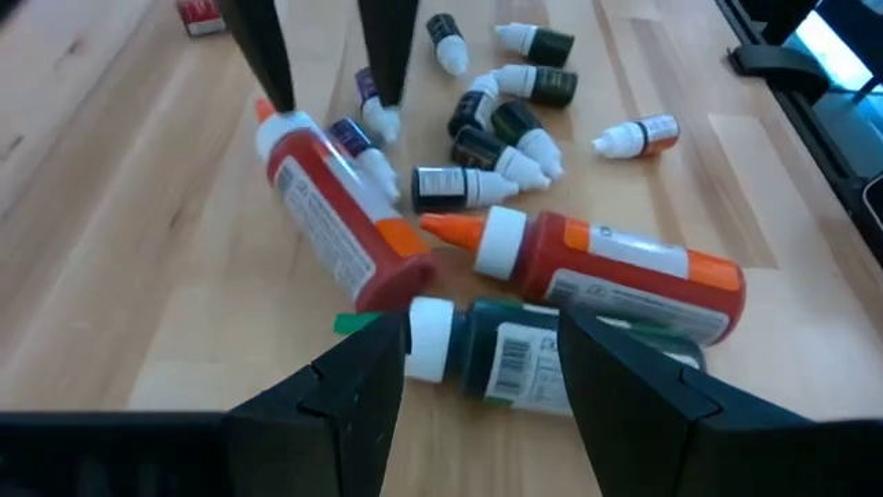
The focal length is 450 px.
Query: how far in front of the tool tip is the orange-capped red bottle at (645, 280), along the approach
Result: 50 mm in the pointing direction.
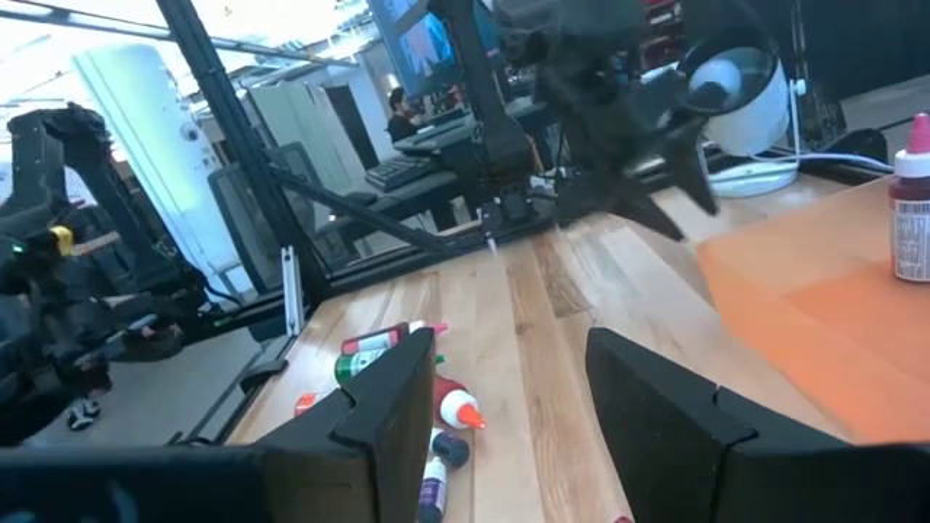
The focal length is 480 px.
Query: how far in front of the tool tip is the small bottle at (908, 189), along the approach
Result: 234 mm in the pointing direction.
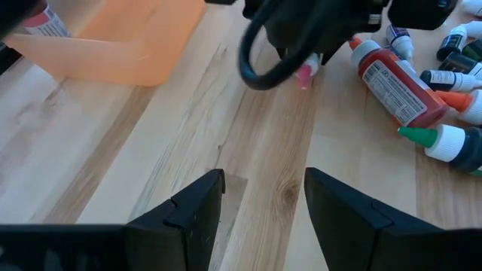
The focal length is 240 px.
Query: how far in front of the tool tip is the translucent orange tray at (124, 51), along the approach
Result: 147 mm in the pointing direction.
